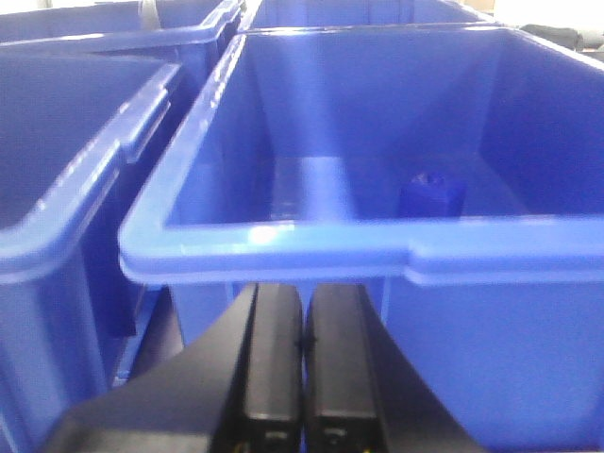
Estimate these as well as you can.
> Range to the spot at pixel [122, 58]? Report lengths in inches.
19.2 inches
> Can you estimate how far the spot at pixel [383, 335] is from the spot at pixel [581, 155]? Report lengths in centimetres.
41.6 centimetres
